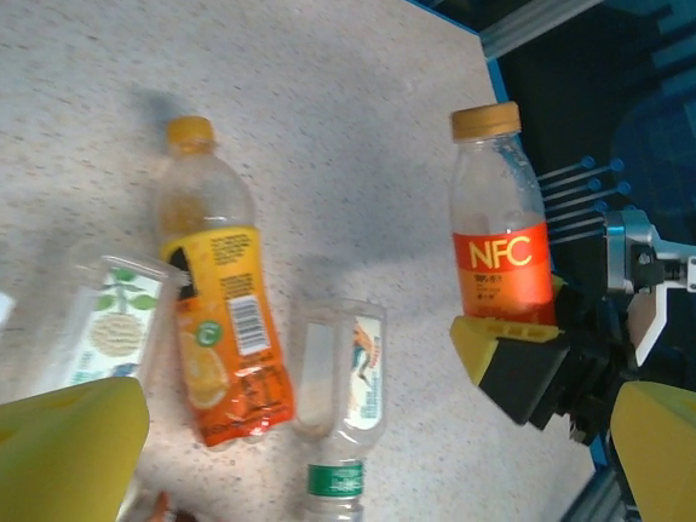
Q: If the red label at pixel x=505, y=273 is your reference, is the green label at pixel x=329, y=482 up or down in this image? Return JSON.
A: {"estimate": "down"}
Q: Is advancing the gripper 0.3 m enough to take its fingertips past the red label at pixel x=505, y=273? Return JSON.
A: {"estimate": true}
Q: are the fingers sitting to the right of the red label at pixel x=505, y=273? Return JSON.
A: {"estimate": false}
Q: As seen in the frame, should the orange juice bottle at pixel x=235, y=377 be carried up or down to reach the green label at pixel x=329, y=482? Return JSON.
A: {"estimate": "down"}
